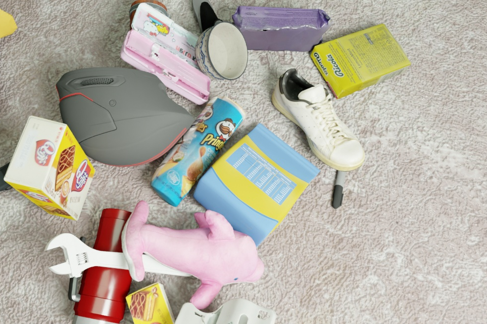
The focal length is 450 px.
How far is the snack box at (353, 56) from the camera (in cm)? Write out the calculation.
Edges: (320, 74), (398, 43)
Physical span ≈ 17.9 cm
Span in the image = sqrt((398 - 320)^2 + (74 - 43)^2) = 84 px
Distance = focal length * physical span / span in the image = 450 * 17.9 / 84 = 95.9 cm
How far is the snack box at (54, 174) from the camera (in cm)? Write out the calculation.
Edges: (67, 126), (35, 204)
Physical span ≈ 14.4 cm
Span in the image = sqrt((67 - 35)^2 + (204 - 126)^2) = 84 px
Distance = focal length * physical span / span in the image = 450 * 14.4 / 84 = 77.1 cm
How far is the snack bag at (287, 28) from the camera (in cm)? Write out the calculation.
Edges: (233, 22), (329, 27)
Physical span ≈ 20.2 cm
Span in the image = sqrt((329 - 233)^2 + (27 - 22)^2) = 96 px
Distance = focal length * physical span / span in the image = 450 * 20.2 / 96 = 94.7 cm
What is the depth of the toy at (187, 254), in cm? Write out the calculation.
Edges: (126, 221), (257, 280)
Physical span ≈ 24.4 cm
Span in the image = sqrt((257 - 126)^2 + (280 - 221)^2) = 144 px
Distance = focal length * physical span / span in the image = 450 * 24.4 / 144 = 76.2 cm
